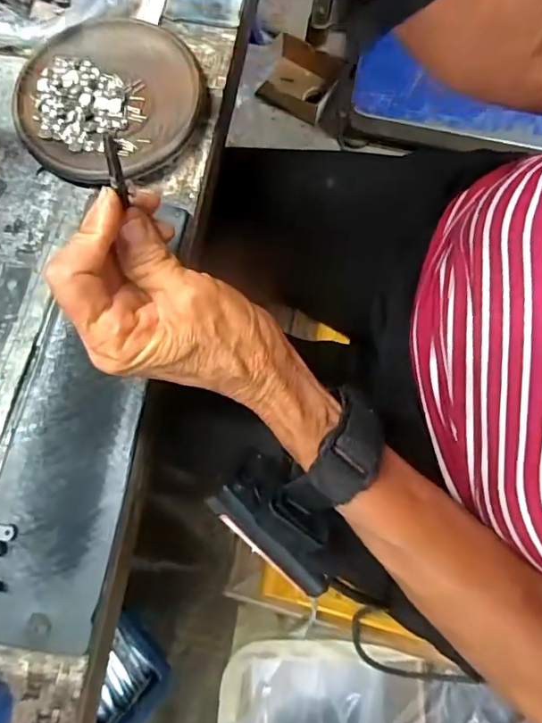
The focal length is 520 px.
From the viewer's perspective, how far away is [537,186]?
26.9cm

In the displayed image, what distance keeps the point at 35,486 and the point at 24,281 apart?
10.9 cm

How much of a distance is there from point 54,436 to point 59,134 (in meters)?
0.17

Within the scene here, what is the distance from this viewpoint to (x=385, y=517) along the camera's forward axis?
0.825 feet

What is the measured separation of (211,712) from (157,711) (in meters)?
0.09

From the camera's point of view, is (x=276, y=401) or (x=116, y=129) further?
(x=116, y=129)

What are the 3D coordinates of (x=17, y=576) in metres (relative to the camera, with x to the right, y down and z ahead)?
(-0.114, 0.089, 0.251)

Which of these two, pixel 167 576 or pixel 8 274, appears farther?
pixel 167 576

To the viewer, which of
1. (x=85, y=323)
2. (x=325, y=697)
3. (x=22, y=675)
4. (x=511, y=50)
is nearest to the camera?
(x=85, y=323)

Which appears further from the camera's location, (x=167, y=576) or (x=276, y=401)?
(x=167, y=576)

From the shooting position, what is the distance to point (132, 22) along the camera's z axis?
0.29 m

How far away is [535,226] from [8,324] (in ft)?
0.94

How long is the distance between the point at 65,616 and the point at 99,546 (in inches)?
1.15

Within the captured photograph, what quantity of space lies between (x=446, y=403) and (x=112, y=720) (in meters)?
0.73

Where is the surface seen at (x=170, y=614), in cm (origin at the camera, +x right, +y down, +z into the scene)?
(-15.5, 35.8, 86.8)

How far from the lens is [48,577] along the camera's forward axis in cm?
25.1

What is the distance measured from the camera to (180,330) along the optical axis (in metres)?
0.21

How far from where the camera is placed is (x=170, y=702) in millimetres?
850

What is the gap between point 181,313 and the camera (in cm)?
21.1

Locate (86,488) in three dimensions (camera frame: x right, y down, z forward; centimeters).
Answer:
(-8.8, 5.4, 25.7)

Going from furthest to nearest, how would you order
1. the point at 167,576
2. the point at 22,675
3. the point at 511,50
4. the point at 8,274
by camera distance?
the point at 167,576
the point at 8,274
the point at 22,675
the point at 511,50

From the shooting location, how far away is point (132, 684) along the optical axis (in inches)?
31.47

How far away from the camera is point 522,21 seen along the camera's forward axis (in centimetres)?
22.3
